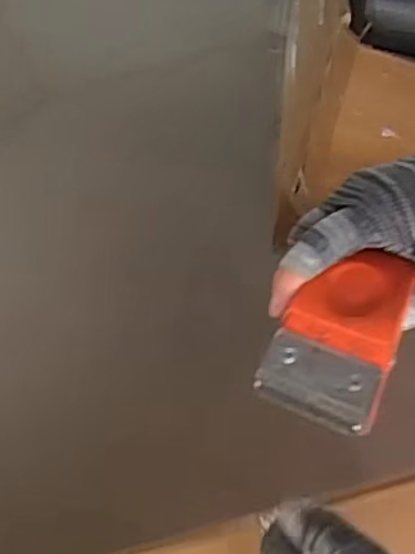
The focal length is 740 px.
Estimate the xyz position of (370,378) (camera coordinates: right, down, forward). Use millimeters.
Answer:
(80, 49, 367)

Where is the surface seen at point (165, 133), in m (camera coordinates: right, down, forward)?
(-0.099, -0.337, 1.702)

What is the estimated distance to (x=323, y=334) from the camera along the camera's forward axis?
0.379 m

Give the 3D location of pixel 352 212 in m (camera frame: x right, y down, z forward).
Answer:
(0.080, -0.036, 0.402)

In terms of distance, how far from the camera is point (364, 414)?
0.356 meters

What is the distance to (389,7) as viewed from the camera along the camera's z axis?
85.0 cm

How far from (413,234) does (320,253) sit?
0.055m

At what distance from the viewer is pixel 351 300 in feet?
1.299

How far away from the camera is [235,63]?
1639 millimetres

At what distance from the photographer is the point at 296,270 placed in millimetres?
396

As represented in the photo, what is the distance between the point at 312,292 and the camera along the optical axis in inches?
15.60

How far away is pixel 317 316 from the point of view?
1.256ft

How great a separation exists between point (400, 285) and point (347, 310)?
38mm

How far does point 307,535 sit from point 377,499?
150mm

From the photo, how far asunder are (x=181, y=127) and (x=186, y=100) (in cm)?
6.5

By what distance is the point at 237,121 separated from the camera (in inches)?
65.86

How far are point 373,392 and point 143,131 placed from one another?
1.427 m
